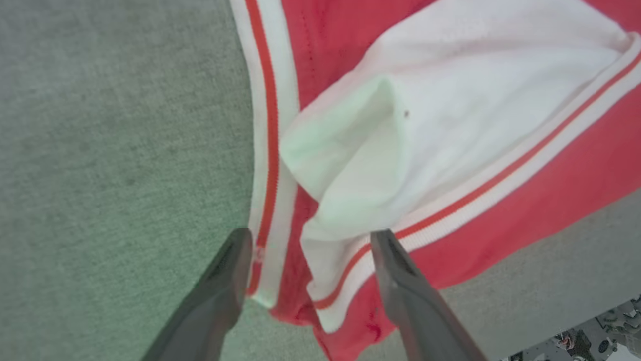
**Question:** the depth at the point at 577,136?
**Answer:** 13.2 cm

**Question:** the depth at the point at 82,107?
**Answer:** 9.6 cm

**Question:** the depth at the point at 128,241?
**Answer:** 11.2 cm

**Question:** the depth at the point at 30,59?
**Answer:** 8.8 cm

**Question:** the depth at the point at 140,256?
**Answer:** 11.5 cm

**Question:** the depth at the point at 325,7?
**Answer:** 9.8 cm

